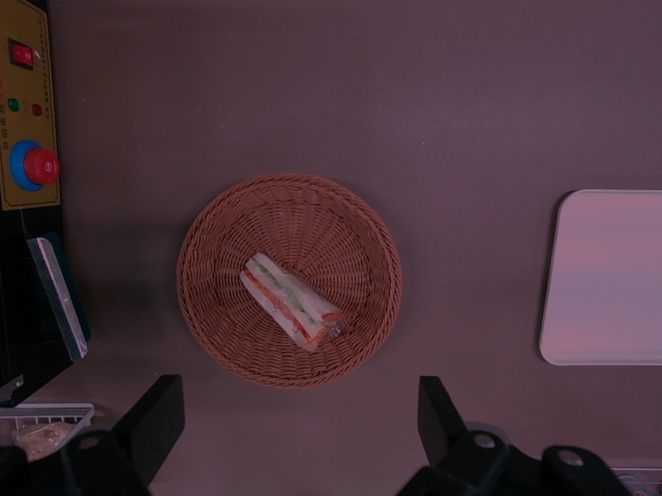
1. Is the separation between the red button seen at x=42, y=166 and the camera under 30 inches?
yes
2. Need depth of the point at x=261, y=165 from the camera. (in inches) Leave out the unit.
21
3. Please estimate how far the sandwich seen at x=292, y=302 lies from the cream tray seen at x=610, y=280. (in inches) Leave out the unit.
18
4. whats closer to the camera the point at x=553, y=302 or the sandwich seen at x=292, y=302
sandwich seen at x=292, y=302
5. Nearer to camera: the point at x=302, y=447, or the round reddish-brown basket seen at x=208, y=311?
round reddish-brown basket seen at x=208, y=311
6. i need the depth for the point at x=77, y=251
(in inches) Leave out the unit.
22
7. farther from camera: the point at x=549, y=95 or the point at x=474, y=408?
point at x=474, y=408
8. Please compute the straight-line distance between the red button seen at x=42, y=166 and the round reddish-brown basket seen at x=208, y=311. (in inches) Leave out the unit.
10
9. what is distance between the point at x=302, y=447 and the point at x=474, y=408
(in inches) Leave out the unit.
11
